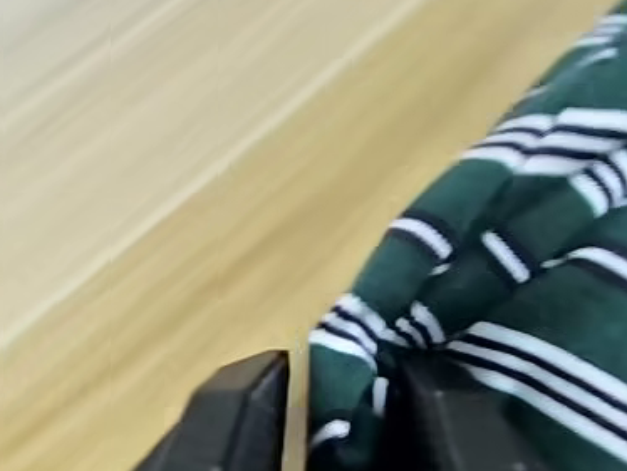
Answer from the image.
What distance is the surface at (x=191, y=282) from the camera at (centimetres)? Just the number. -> 13
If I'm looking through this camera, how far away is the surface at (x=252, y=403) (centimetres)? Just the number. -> 7
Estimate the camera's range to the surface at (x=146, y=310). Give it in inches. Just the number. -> 5
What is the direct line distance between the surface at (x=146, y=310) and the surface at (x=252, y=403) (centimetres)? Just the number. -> 7
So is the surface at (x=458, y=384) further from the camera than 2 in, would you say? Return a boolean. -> True
